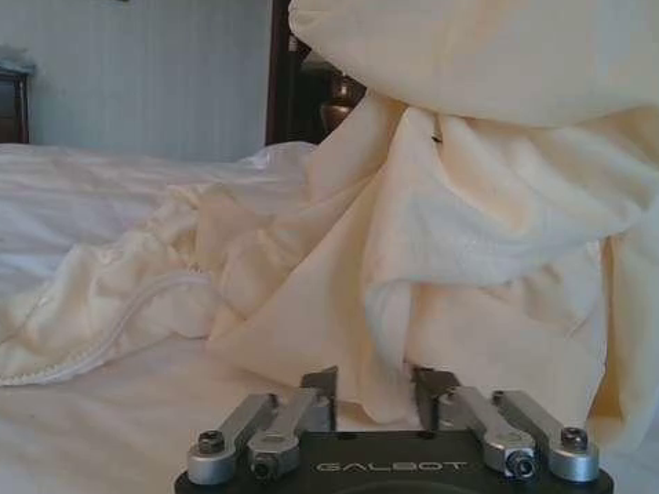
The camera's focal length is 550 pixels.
Depth estimate for the spot at (x=106, y=11), please. (in cm) -> approximately 328 centimetres
What distance is the spot at (x=265, y=71) from the camera at (cm)? -> approximately 391 centimetres
Quick one: depth of the spot at (x=221, y=76) (cm)? -> approximately 375 centimetres
Please give distance of the spot at (x=265, y=71) from the spot at (x=178, y=75). (in cm) -> approximately 63 centimetres
Estimate depth: the spot at (x=146, y=64). (in cm) -> approximately 347 centimetres
